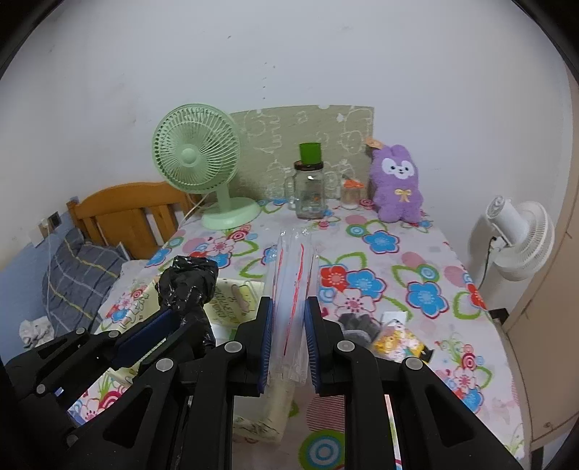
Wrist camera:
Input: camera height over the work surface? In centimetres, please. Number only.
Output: 26.3
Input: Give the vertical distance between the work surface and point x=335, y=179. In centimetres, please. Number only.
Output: 5.8
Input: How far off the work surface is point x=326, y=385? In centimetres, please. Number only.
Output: 18.6
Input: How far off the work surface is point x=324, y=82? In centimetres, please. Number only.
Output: 34.8
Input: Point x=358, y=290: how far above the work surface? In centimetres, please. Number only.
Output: 0.0
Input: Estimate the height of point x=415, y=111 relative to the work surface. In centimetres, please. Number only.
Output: 28.1
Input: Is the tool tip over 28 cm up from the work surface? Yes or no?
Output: no
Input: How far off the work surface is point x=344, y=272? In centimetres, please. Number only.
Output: 0.0
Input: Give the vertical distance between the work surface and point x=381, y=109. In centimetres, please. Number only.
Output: 27.5
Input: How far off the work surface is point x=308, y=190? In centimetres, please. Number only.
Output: 7.7
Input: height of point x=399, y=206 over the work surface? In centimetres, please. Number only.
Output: 4.4
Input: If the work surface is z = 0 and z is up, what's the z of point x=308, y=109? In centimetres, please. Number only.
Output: 26.9
